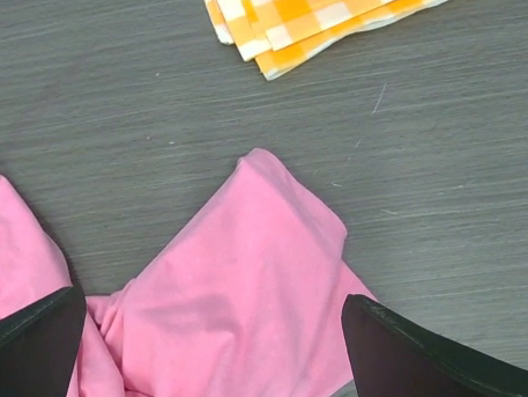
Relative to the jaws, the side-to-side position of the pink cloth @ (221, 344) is 0.4 cm right.
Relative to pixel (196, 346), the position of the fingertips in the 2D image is higher.
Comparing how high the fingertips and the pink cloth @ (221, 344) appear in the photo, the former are higher.
